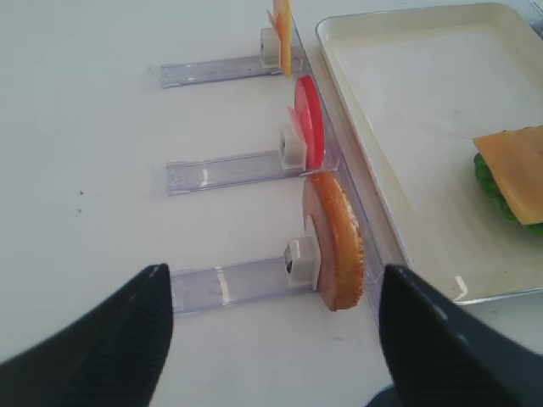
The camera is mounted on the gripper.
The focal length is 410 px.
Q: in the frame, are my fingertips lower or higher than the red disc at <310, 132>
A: Lower.
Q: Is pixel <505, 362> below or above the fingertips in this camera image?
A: Below.
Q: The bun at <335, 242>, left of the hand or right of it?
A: Right.
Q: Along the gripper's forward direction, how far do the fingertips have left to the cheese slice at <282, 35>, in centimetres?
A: 37.0 centimetres.
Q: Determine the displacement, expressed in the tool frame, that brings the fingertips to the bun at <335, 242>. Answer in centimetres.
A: Right by 3.9 centimetres, down by 5.7 centimetres, forward by 12.4 centimetres.
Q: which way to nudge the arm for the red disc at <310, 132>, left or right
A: Right.
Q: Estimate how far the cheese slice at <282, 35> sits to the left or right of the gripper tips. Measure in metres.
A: Right by 0.013 metres.
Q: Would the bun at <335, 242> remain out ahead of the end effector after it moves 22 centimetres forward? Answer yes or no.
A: No.
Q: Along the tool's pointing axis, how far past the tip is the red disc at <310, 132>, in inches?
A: 9.8 inches.
